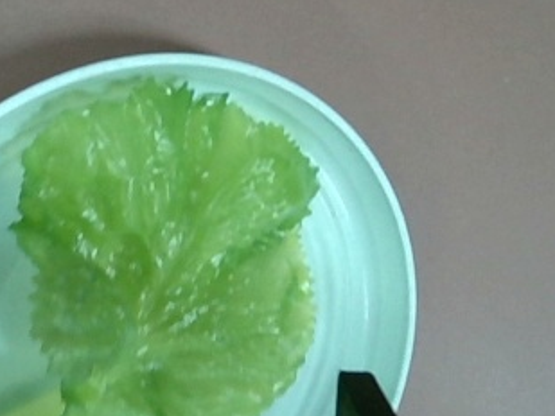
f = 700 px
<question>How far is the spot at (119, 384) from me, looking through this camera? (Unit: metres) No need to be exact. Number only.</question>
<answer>0.22</answer>
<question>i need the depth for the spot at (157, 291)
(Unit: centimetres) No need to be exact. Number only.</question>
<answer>22</answer>
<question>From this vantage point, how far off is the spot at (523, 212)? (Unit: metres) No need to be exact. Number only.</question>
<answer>0.33</answer>
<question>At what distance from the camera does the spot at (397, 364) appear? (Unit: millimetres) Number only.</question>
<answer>270</answer>
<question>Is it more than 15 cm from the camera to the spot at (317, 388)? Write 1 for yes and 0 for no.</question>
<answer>1</answer>
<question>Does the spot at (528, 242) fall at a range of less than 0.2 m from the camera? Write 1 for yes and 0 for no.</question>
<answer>0</answer>
